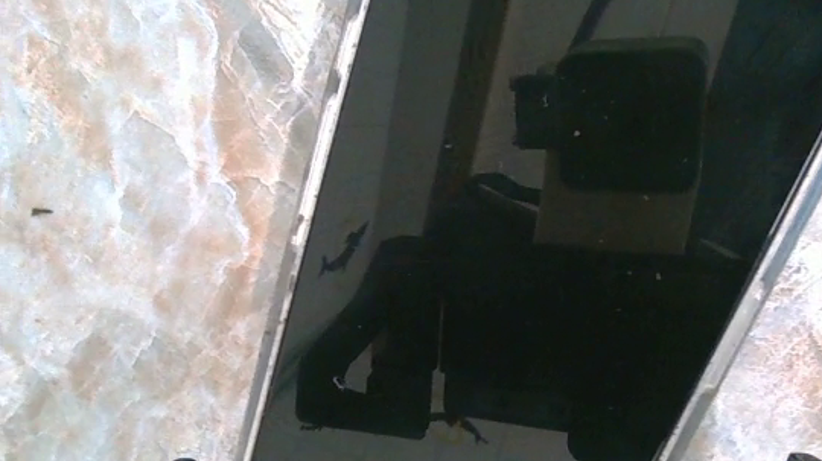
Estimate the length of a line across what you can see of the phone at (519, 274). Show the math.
Physical size ≈ 8.3 cm
Endpoints: (299, 219), (744, 330)
Apparent size = sqrt((744 - 299)^2 + (330 - 219)^2) = 459 px
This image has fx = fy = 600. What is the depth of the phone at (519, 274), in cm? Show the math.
Depth = focal length * physical size / apparent size = 600 * 8.3 / 459 = 10.8 cm
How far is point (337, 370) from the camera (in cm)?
11.8
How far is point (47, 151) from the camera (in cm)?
11.7
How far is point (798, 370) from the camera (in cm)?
10.3
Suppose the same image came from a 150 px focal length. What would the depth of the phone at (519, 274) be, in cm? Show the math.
Depth = focal length * physical size / apparent size = 150 * 8.3 / 459 = 2.7 cm
